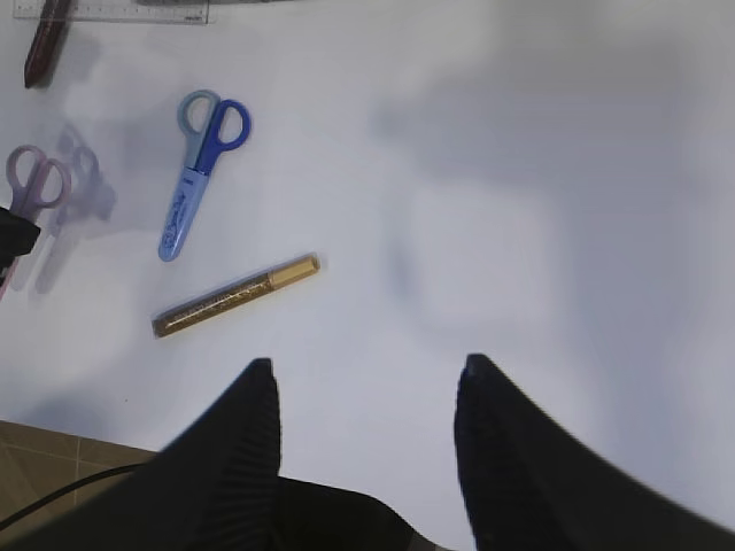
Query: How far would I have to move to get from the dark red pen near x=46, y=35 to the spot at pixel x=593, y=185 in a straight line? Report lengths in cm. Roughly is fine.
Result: Approximately 40 centimetres
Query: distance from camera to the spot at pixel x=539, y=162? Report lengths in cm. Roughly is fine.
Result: Approximately 35 centimetres
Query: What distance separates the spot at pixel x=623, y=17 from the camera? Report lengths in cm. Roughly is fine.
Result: Approximately 33 centimetres
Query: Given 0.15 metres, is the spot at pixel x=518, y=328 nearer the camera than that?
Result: No
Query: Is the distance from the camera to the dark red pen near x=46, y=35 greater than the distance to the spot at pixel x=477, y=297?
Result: Yes
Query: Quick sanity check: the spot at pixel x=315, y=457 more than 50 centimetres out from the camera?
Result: No
